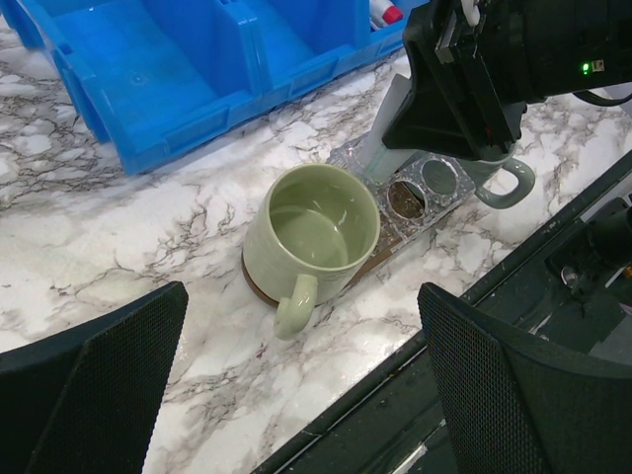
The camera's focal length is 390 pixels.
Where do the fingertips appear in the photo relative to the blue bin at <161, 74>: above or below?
Below
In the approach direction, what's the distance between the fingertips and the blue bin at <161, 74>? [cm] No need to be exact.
34cm
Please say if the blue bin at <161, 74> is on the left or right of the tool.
Left
